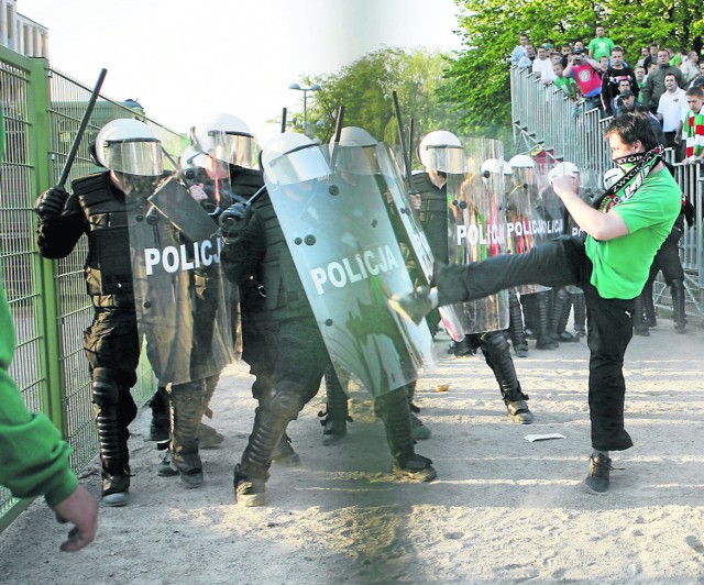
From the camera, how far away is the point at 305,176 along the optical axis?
3568mm

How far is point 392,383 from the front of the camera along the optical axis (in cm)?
310

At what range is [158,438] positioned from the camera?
5207mm

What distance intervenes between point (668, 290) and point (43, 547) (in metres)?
9.36

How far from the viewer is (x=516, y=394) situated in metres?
5.74

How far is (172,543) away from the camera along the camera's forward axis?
3605 millimetres

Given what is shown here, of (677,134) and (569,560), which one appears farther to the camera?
(677,134)

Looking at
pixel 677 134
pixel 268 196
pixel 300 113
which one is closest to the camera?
pixel 300 113

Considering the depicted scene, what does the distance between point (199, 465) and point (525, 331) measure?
16.9 feet

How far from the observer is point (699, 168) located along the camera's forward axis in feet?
31.7

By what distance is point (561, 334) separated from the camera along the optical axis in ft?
29.9

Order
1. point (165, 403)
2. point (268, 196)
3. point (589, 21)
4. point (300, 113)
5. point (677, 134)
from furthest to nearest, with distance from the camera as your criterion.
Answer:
point (589, 21)
point (677, 134)
point (165, 403)
point (268, 196)
point (300, 113)

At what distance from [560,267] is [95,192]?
6.88 feet

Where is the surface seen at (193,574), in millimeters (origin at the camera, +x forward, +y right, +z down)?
(3271, -566, 1005)

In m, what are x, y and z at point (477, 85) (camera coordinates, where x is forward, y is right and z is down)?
(15.05, 2.06, -3.40)

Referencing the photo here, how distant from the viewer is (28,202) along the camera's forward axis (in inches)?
163

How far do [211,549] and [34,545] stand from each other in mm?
724

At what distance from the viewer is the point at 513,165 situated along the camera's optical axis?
283 inches

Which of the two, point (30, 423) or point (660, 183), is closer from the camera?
point (30, 423)

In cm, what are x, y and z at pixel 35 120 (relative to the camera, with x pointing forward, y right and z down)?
(426, -147, -80)

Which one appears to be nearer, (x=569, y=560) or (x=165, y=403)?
(x=569, y=560)

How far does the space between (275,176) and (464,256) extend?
1925mm

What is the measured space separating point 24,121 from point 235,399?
2.96 m
